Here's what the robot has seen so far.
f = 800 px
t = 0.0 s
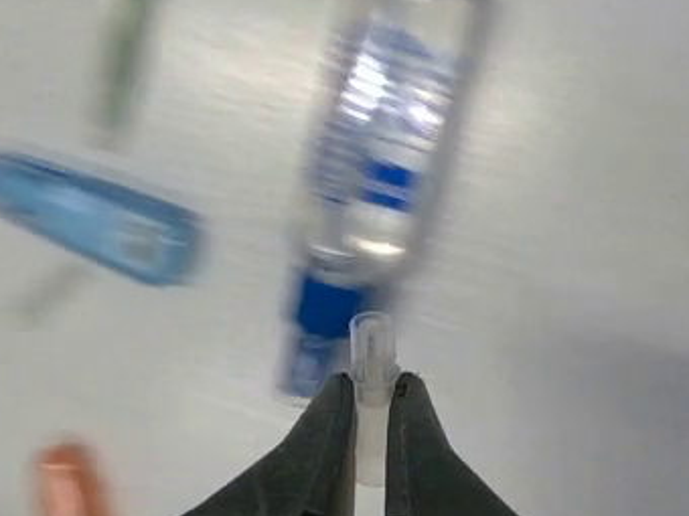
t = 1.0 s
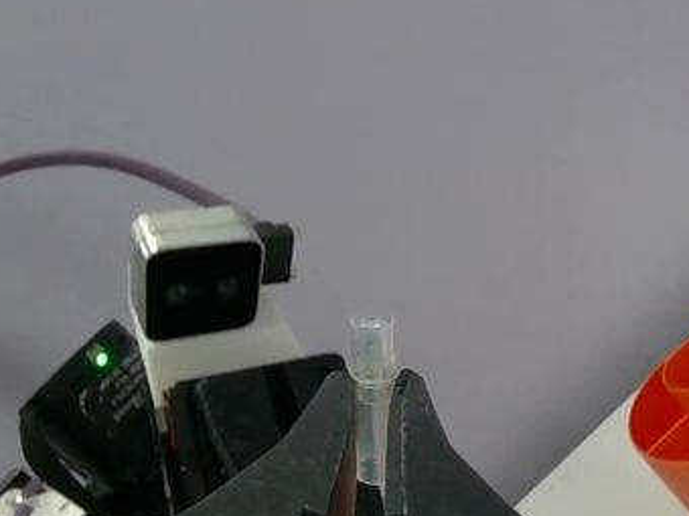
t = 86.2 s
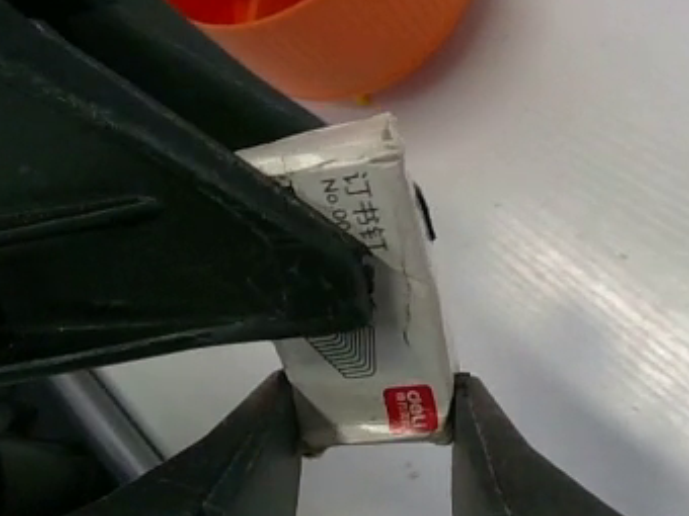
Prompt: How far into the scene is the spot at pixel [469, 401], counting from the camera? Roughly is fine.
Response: 13 centimetres

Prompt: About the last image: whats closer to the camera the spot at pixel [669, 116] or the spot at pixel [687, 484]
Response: The spot at pixel [687, 484]

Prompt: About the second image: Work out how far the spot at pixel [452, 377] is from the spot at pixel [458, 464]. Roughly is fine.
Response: 71 centimetres

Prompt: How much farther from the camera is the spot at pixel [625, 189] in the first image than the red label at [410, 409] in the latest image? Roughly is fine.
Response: 10 centimetres

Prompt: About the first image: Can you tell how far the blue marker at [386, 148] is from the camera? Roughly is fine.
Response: 22 centimetres

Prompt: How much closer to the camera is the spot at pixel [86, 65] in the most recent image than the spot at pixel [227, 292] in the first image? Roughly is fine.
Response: 14 centimetres

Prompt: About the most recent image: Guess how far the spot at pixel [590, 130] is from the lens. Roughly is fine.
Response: 35 centimetres

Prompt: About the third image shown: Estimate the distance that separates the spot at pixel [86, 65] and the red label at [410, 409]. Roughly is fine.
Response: 7 centimetres

